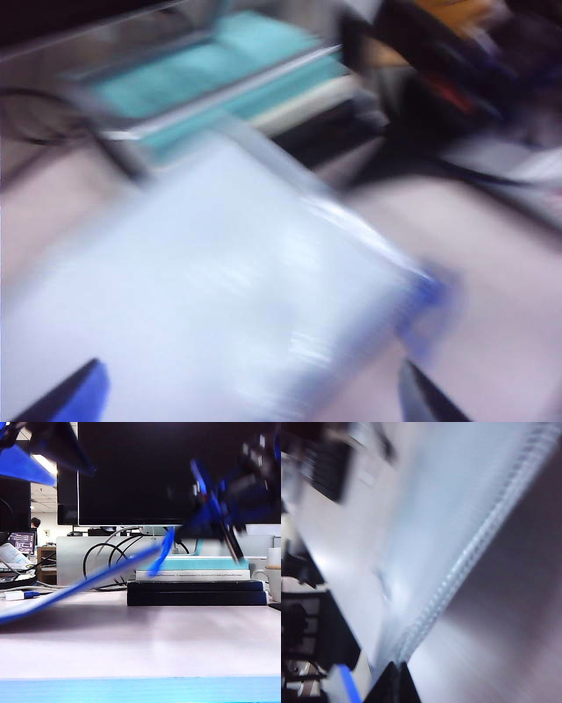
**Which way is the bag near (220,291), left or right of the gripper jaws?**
Left

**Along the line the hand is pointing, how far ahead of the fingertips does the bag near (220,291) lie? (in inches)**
8.2 in

